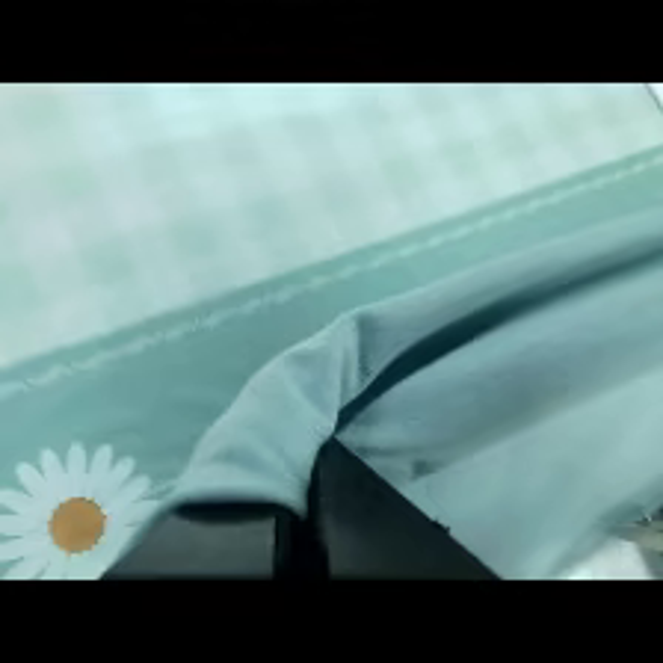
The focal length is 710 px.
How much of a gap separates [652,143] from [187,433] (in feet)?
2.114

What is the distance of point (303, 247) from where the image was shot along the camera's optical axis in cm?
62.9

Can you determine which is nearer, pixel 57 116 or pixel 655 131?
pixel 57 116

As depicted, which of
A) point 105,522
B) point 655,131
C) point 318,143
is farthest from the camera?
point 655,131

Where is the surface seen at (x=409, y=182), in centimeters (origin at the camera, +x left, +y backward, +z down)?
(-9.8, -69.3, -15.7)

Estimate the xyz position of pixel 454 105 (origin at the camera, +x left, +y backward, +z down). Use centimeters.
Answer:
(-15.2, -74.4, -24.9)

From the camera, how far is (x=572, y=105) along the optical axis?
2.633ft

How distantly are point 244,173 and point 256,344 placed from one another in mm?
161

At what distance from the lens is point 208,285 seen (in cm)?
58.7

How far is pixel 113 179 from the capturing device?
0.589m

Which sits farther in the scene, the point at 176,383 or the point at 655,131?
the point at 655,131

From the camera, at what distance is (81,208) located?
0.571 metres

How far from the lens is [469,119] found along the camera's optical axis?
0.745m

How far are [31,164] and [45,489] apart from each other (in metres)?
0.261

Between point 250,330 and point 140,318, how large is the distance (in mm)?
89

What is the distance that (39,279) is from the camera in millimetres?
541

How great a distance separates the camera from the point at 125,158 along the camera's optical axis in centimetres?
59.9

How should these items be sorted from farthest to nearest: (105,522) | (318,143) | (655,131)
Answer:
(655,131) > (318,143) > (105,522)

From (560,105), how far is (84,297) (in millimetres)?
568

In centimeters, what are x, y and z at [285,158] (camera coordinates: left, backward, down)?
(2.1, -65.3, -17.0)

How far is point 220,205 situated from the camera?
614 mm

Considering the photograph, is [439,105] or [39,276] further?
[439,105]

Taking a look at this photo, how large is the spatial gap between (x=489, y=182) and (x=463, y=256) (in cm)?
9.8
